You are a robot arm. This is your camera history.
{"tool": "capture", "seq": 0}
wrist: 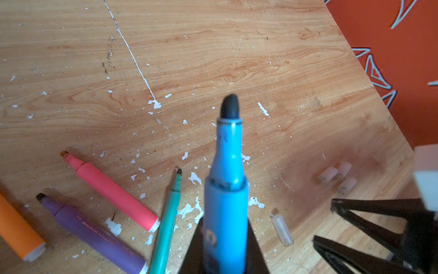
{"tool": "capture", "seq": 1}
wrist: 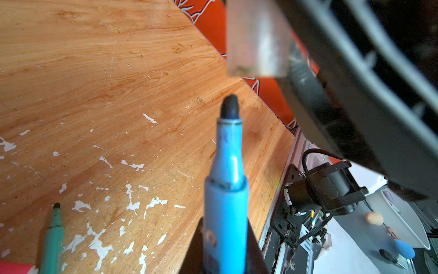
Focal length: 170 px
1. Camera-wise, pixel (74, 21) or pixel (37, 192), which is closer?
Pixel (37, 192), I think.
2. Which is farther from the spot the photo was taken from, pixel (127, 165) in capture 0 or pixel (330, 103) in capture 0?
Farther: pixel (330, 103) in capture 0
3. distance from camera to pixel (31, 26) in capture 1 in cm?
It's about 29 cm away.
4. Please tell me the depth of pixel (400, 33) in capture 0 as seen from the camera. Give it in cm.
The camera is 44 cm from pixel (400, 33) in capture 0.
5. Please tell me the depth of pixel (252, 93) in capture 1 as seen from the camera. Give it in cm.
I'd say 59 cm.
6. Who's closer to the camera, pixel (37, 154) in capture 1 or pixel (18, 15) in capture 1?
Pixel (37, 154) in capture 1 sits closer.
